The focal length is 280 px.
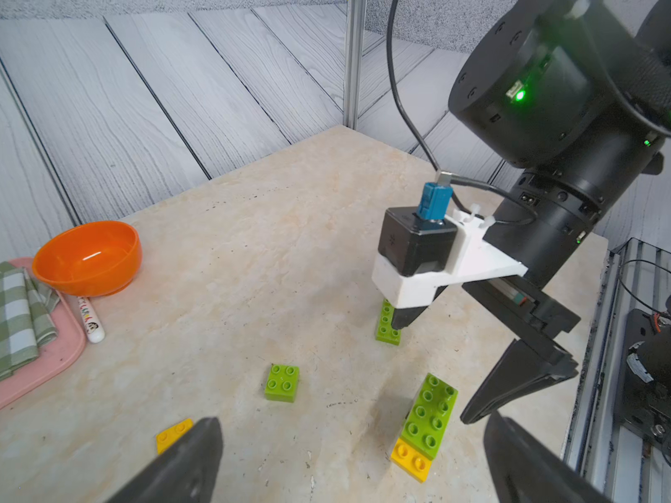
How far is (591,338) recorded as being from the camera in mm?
384

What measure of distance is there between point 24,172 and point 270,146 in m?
0.41

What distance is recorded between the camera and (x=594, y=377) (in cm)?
34.5

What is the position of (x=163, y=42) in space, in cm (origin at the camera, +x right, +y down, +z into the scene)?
(-26.9, -30.6, 47.3)

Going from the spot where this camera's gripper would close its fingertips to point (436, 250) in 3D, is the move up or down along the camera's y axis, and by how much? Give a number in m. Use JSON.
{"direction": "up", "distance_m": 0.055}

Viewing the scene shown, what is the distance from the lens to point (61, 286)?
335 millimetres

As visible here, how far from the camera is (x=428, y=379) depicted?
0.26m

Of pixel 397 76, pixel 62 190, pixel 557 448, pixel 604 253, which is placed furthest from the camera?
pixel 397 76

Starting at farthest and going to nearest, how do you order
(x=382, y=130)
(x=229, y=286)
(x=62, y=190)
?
1. (x=382, y=130)
2. (x=62, y=190)
3. (x=229, y=286)

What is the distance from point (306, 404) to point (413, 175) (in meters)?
0.53

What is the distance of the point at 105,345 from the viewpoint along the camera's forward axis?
34.0 cm

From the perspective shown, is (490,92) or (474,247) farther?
(474,247)

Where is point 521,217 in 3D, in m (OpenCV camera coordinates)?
(0.118, -0.020, 0.175)

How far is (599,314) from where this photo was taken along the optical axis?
415 mm

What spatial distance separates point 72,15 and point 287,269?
0.41m

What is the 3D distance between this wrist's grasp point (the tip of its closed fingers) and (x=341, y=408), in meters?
0.23

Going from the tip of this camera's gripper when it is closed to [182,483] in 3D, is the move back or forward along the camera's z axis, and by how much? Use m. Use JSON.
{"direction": "back", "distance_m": 0.022}

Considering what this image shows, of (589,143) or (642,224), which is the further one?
(642,224)

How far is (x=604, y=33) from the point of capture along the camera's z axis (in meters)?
0.13

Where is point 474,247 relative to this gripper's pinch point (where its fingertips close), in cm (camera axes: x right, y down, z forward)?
(8.2, -5.7, 7.8)

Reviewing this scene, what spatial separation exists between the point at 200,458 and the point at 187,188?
0.58 m

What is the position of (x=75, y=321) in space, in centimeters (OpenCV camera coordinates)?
(-31.1, 8.0, 34.7)

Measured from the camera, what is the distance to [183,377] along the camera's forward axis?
0.32 m

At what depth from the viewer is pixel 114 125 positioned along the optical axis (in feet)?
1.53

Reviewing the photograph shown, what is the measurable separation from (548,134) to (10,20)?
0.58m

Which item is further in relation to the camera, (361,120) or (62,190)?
(361,120)

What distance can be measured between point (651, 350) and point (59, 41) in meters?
0.85
